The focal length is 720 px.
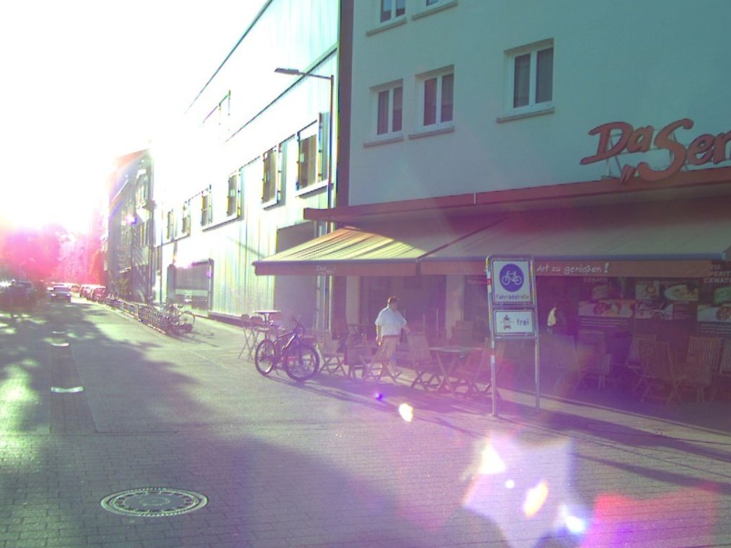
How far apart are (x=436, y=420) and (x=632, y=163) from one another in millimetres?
5952

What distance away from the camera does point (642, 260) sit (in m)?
10.8

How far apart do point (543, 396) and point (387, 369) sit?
334 centimetres

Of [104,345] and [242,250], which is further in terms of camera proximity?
[242,250]

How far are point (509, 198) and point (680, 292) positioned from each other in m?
3.36

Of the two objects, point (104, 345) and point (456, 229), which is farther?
point (104, 345)

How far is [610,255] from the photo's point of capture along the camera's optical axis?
11125mm

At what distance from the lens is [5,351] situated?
16.7 meters

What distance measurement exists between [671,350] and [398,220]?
7770 millimetres

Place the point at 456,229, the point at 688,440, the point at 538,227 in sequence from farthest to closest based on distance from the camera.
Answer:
the point at 456,229 > the point at 538,227 > the point at 688,440

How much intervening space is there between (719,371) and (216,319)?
2395cm

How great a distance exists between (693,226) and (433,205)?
5364 mm

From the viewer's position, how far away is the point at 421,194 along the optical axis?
17.8 meters

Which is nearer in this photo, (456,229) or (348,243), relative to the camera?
(456,229)

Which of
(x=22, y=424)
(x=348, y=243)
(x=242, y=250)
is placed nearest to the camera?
(x=22, y=424)

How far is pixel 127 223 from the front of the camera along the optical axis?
73.9 metres

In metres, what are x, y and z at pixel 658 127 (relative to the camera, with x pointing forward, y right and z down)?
(12.52, 4.61, -2.25)

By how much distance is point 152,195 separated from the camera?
55076mm

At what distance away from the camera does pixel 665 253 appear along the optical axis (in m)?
10.6

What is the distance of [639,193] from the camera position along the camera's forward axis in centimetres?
1389

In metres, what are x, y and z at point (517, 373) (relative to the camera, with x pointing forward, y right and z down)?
(13.90, 2.77, 1.79)

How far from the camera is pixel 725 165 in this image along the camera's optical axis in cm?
1188

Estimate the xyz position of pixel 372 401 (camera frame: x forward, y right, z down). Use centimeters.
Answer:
(1093, 8, 185)
